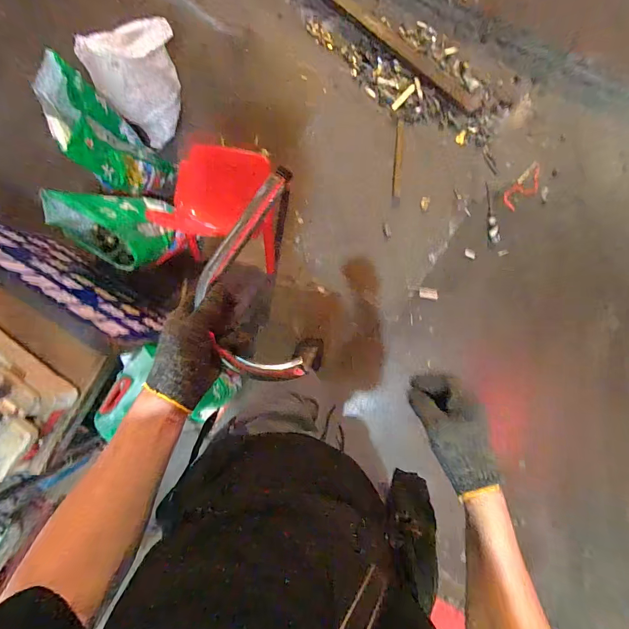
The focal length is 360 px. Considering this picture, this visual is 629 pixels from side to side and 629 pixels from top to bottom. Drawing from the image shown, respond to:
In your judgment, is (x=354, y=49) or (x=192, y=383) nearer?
(x=192, y=383)

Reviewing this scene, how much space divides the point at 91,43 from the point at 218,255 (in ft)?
3.935

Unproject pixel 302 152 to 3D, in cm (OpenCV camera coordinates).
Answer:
(-4.9, -62.1, 136.5)

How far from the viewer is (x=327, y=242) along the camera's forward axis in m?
1.347

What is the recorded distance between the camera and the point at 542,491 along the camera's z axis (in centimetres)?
151.0

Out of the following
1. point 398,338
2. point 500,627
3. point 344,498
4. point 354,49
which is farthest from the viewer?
point 354,49

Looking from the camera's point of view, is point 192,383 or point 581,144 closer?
point 192,383

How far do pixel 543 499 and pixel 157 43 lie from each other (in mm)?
2271

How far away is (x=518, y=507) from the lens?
5.043ft

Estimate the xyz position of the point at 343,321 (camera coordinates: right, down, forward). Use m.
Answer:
(0.104, 0.024, 1.321)

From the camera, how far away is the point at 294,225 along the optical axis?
4.423 ft

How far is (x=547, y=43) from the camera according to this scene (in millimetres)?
1338

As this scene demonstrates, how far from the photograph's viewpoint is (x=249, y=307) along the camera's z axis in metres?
1.271

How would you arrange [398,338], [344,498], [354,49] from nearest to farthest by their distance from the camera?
1. [344,498]
2. [398,338]
3. [354,49]

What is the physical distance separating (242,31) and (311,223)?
980mm

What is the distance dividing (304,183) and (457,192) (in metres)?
0.571

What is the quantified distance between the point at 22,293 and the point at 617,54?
76.65 inches

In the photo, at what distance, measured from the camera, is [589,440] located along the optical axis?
4.846 ft

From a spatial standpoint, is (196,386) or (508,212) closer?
(196,386)

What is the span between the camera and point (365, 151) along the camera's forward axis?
53.55 inches

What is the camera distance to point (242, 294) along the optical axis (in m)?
1.250

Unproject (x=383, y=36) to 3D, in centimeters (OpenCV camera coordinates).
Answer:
(28.7, -116.7, 149.5)

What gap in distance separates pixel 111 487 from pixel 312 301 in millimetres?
1013
